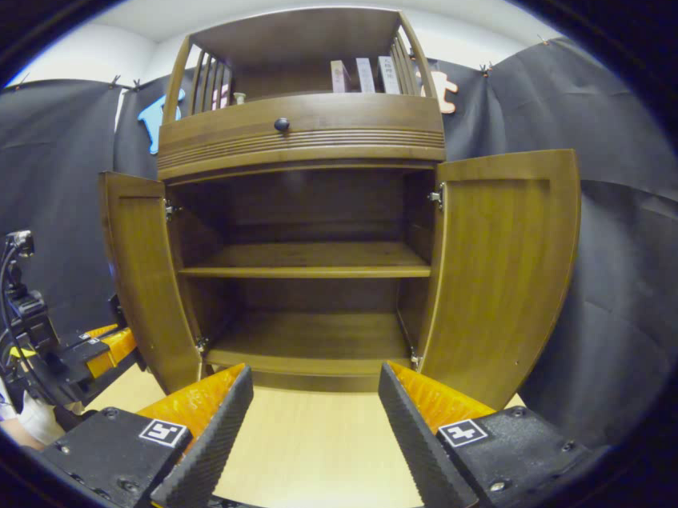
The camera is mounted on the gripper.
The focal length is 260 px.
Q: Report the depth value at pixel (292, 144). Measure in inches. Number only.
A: 15.7
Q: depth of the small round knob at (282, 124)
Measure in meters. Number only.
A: 0.378
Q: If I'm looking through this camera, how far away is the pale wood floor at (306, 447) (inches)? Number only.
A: 14.7
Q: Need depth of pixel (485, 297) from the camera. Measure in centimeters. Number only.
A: 29.8
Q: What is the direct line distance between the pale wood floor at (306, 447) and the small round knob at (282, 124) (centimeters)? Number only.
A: 70.1
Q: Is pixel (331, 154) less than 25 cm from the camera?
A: No.
